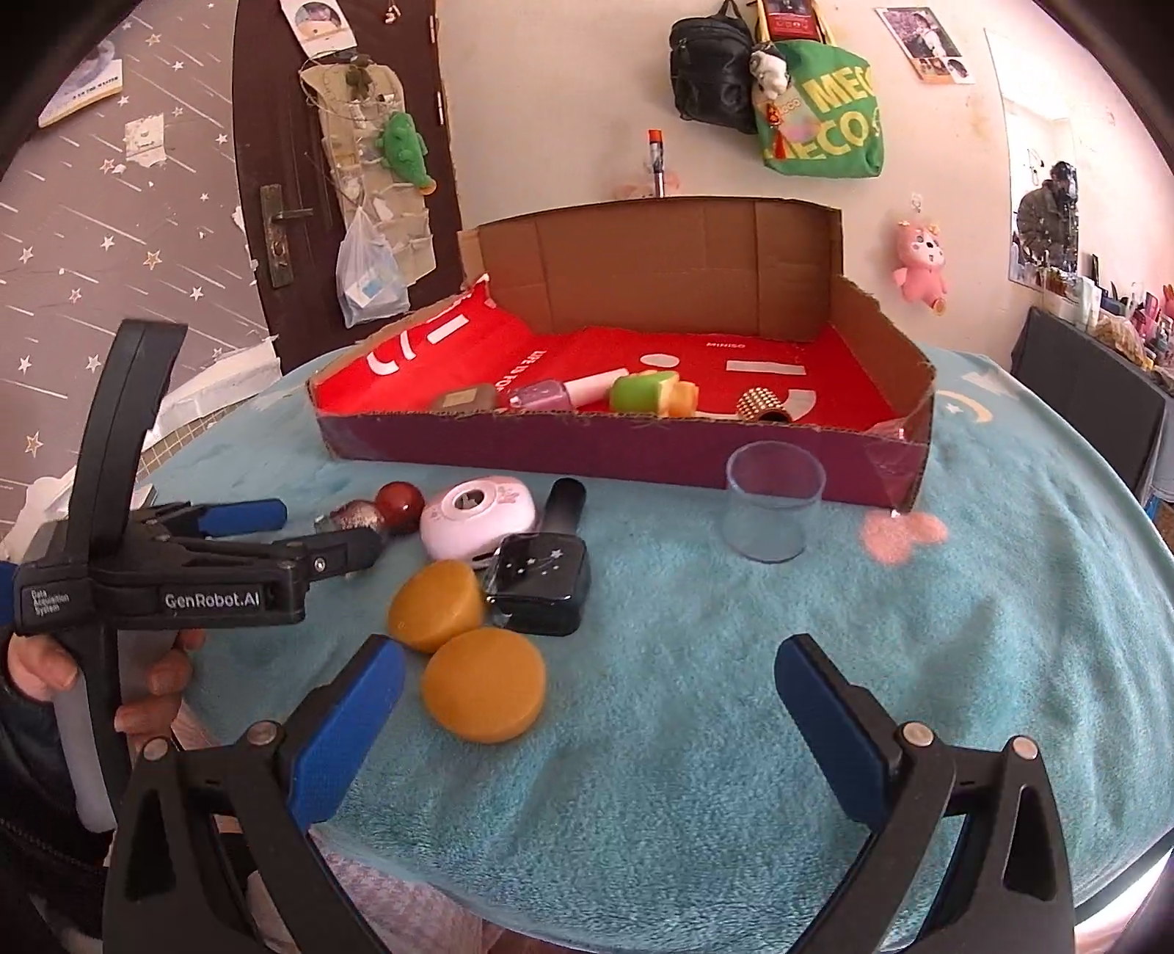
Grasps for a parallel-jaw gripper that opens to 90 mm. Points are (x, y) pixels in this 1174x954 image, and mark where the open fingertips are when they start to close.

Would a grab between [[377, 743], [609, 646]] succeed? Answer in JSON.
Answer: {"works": true}

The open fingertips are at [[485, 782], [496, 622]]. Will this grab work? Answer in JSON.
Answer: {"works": false, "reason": "blocked"}

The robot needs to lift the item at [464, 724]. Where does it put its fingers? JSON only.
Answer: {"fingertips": [[404, 713], [582, 672]]}

